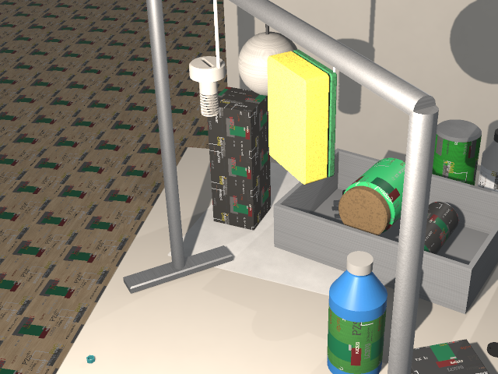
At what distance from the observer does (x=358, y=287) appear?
90.7cm

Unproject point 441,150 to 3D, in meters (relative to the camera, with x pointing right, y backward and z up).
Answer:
(0.310, -1.279, 0.058)

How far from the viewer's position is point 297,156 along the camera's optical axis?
641 millimetres

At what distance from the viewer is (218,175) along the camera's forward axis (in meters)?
1.219

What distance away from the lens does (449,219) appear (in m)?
1.173

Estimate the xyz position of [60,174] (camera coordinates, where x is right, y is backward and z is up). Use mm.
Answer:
(-761, -3208, 49)

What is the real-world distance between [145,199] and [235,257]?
188.0 cm

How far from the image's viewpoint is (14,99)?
12.588 ft

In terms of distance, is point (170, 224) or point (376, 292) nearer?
point (376, 292)

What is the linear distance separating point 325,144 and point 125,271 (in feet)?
1.984

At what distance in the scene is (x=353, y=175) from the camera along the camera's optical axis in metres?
1.307

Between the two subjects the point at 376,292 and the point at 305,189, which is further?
the point at 305,189

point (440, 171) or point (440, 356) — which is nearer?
point (440, 356)

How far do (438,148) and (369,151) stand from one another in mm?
530

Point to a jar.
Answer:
(374, 198)

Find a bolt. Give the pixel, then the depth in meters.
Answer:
[208,82], 0.821 meters

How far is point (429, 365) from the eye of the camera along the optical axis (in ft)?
3.113

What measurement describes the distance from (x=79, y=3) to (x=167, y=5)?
57.0cm

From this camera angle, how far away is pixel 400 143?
1.786 m
